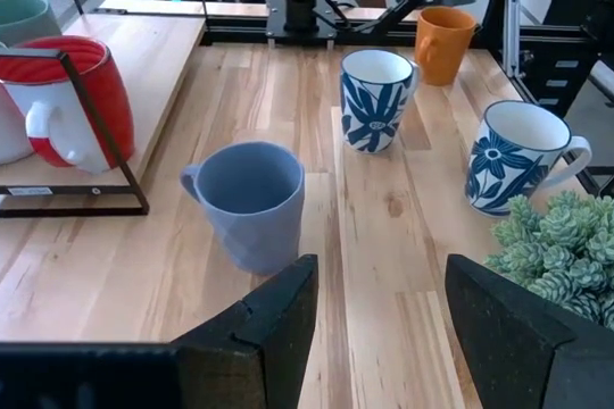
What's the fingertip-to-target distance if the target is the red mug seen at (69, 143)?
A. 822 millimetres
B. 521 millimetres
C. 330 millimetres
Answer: C.
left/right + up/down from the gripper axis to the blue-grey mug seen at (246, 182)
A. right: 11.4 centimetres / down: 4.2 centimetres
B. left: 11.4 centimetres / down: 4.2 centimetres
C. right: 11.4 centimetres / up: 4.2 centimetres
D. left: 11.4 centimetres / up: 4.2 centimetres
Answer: B.
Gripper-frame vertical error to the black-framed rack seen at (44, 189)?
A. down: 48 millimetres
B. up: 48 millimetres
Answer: A.
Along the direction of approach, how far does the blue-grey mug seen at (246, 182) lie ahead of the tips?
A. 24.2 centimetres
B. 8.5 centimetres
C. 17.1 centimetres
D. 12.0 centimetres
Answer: A.
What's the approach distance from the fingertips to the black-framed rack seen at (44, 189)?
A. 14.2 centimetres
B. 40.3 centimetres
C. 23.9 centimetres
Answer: C.
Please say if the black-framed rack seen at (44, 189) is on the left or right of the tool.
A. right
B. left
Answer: B.
